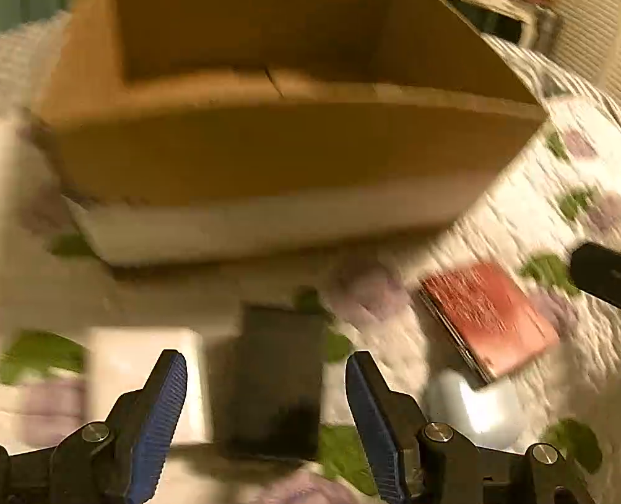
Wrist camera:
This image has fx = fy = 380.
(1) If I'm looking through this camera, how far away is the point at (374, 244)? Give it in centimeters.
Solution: 21.3cm from the camera.
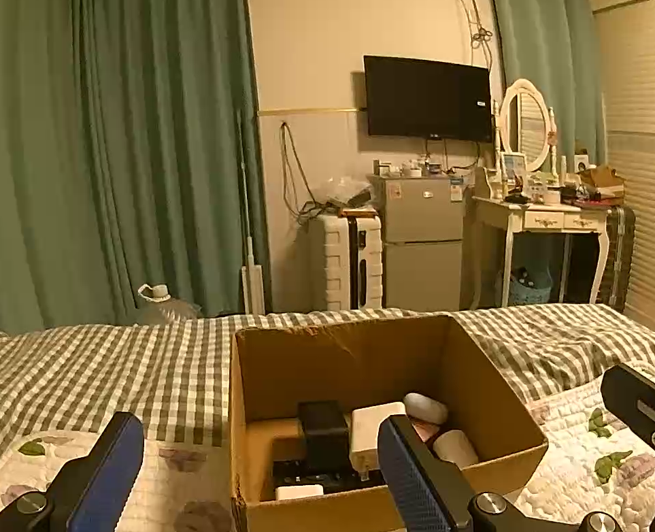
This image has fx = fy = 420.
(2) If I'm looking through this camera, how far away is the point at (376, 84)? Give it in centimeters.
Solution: 201.8cm from the camera.
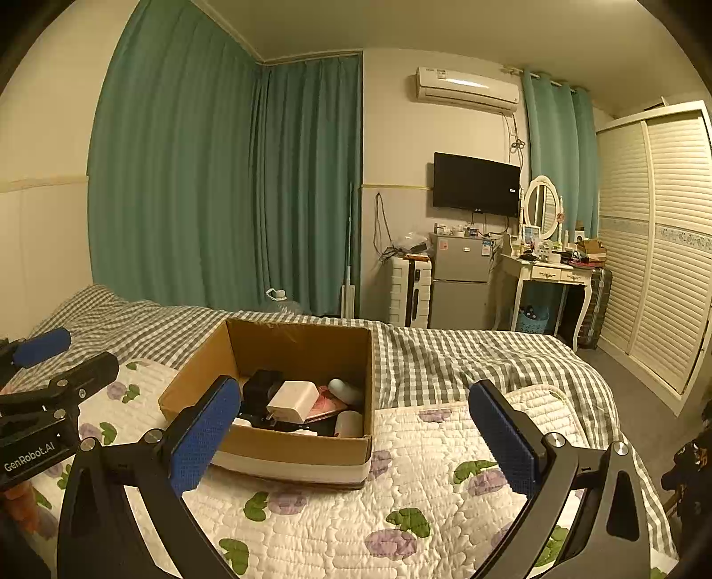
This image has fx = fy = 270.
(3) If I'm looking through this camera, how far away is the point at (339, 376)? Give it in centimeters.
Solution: 40.2cm from the camera.
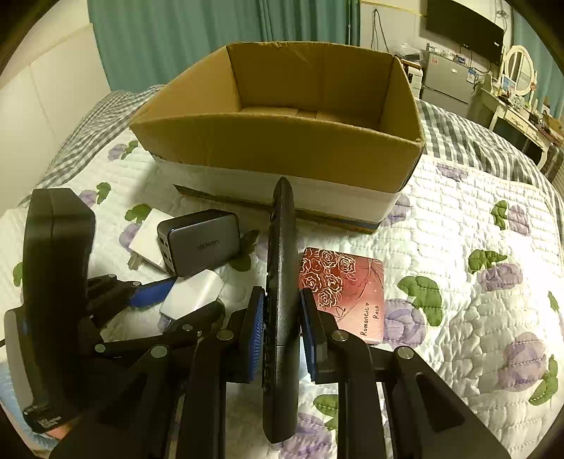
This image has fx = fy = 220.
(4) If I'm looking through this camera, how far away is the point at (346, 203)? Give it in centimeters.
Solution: 15.3cm from the camera.
